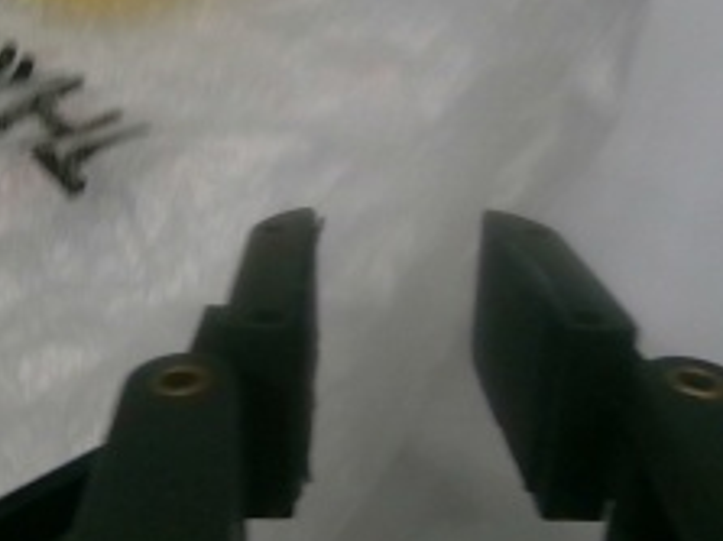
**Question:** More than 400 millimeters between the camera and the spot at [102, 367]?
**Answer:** no

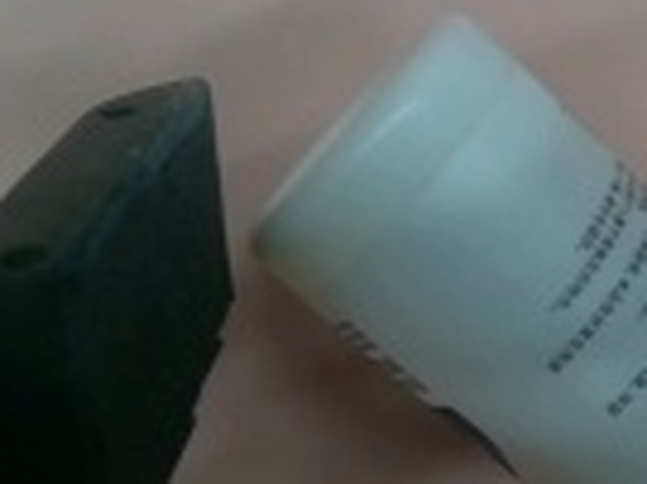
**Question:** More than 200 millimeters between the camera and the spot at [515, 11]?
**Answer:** no

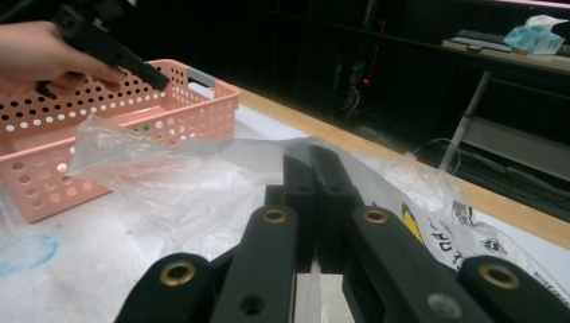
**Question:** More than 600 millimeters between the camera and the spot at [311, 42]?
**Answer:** yes

